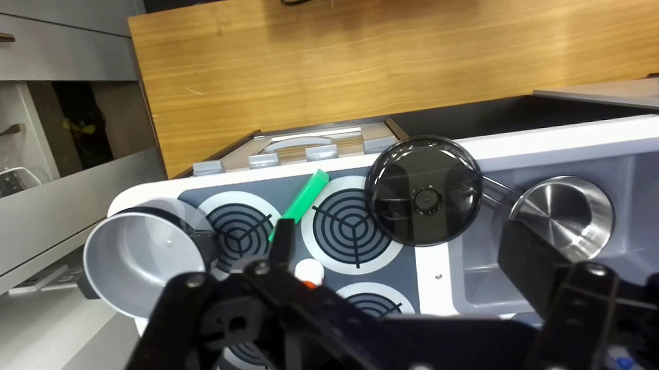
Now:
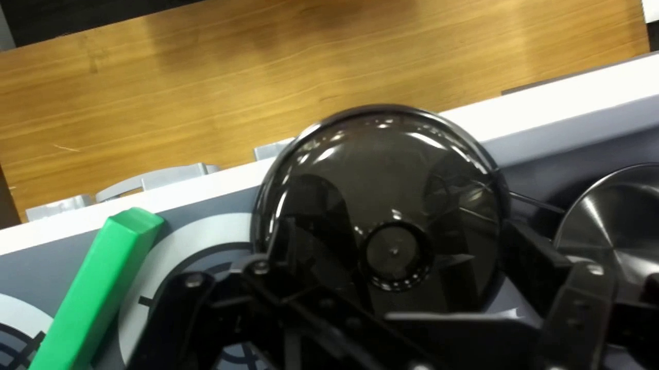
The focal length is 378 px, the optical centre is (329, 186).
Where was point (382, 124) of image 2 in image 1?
[430, 145]
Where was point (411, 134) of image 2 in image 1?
[442, 151]
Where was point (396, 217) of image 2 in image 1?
[430, 186]
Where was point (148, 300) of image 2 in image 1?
[316, 207]
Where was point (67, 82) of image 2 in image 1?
[199, 41]
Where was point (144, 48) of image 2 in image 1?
[258, 20]
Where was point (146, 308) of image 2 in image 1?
[314, 210]
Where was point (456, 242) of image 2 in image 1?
[454, 202]
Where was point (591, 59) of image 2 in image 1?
[622, 67]
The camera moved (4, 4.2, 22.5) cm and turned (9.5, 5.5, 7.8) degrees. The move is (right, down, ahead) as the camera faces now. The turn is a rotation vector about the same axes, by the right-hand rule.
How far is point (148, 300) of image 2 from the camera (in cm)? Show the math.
Match in image 1: (316, 207)
Lens distortion: small
Corrected for the turn = (316, 207) rotated by (-9.5, -5.5, -7.8) degrees = (286, 275)
Shift in x = 286 - 148 = 138 px
Pixels from centre = 286 - 329 = -43 px
Depth = (focal length * move right - pixels from centre * move ahead) / shift = (378 * 4 - (-43) * 22.5) / 138 = (1512 - (-967.5)) / 138 = 2479.5 / 138 = 18.0 cm
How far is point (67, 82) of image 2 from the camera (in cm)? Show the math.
Match in image 1: (199, 41)
Lens distortion: small
Corrected for the turn = (199, 41) rotated by (-9.5, -5.5, -7.8) degrees = (149, 126)
Shift in x = 149 - 67 = 82 px
Pixels from centre = 149 - 329 = -180 px
Depth = (focal length * move right - pixels from centre * move ahead) / shift = (378 * 4 - (-180) * 22.5) / 82 = (1512 - (-4050)) / 82 = 5562 / 82 = 67.8 cm
